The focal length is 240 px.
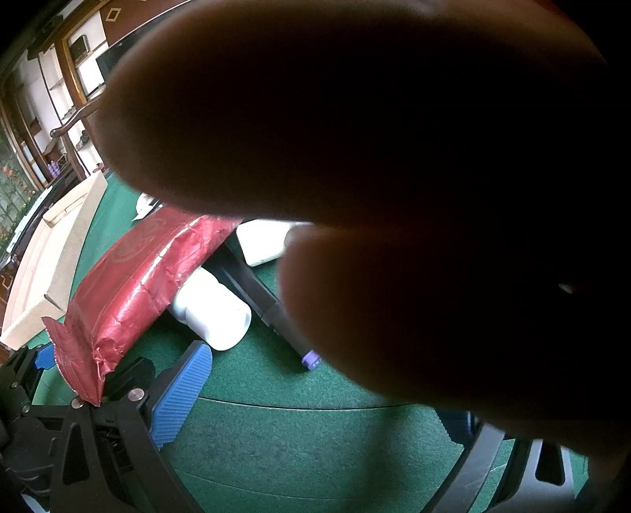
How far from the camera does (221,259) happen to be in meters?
0.167

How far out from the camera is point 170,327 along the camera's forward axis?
157 millimetres

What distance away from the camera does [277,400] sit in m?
0.120

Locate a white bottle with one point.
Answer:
(213, 311)

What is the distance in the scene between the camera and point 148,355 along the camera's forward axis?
147 millimetres

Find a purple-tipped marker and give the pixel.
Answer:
(276, 315)

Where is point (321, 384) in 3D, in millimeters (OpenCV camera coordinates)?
(5, 61, 122)

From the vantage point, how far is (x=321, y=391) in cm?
11.9

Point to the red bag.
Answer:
[138,284]

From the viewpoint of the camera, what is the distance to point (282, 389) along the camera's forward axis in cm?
12.3

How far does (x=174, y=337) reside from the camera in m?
0.152

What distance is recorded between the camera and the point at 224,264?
0.541ft

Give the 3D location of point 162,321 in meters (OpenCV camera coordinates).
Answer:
(-0.116, 0.039, 0.161)
